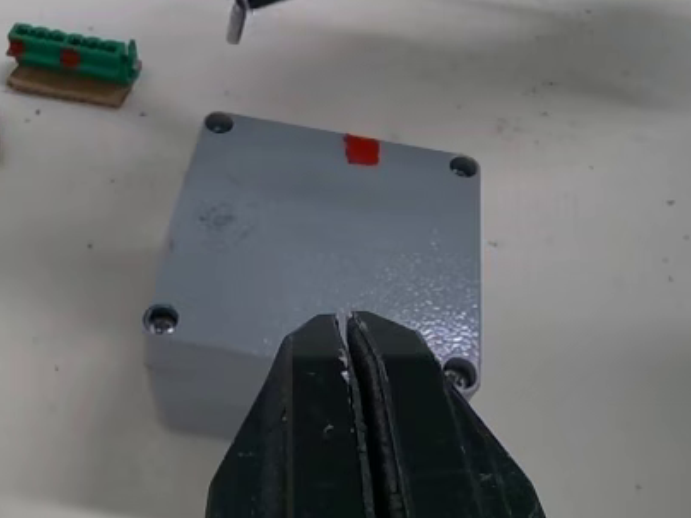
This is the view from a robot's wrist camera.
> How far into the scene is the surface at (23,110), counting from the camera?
24.3 cm
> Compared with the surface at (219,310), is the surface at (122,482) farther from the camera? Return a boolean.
True
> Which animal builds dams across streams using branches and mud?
The beaver
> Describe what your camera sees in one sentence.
My dark gripper is above a grey box with a recessed screw hole at each corner, resting on a pale, speckled surface with a small green part near the top left.
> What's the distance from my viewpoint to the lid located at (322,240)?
16.3 cm
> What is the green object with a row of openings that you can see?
It looks like a terminal block connector
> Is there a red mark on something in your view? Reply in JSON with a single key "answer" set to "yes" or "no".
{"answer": "yes"}
